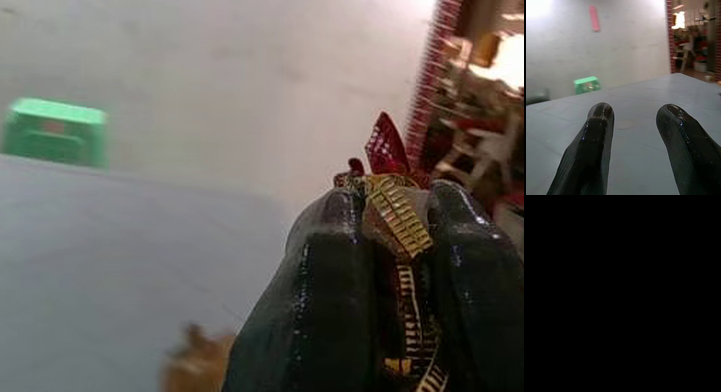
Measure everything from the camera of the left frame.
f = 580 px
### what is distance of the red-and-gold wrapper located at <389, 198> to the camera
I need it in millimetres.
81 mm

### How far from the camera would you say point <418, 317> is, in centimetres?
6.7 cm

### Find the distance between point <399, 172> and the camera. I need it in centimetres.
9.2 cm

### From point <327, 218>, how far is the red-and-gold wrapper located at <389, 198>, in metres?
0.011 m

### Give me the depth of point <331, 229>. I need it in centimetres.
7.2 cm

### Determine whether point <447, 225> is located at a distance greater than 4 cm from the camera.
yes

